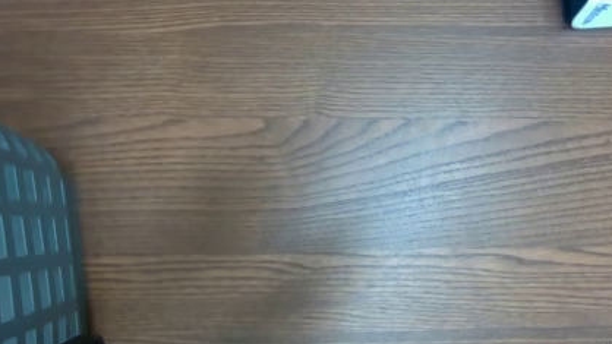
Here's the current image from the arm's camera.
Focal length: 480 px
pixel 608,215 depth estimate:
16.5 in
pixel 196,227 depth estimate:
16.9 in
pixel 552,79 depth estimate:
17.1 in
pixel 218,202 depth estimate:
17.0 in
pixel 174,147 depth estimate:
17.3 in
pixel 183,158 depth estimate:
17.2 in
